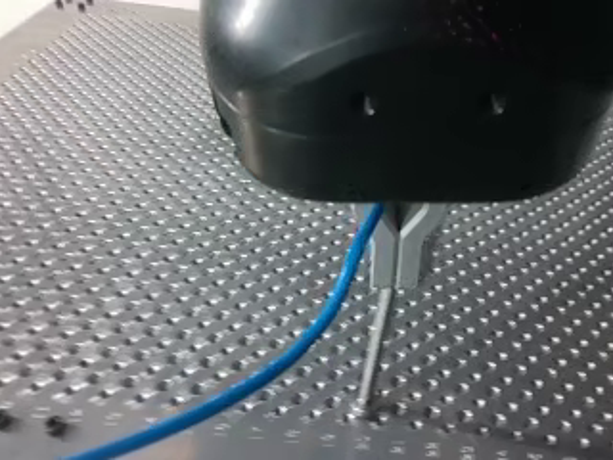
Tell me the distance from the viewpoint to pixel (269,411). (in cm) 33.8 cm.
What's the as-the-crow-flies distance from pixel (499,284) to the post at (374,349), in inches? 6.7 in.
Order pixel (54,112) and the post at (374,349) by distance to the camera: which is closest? The post at (374,349).
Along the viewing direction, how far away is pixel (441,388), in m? 0.356 m.
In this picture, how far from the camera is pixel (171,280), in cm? 41.9 cm.
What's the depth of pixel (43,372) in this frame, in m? 0.353 m.
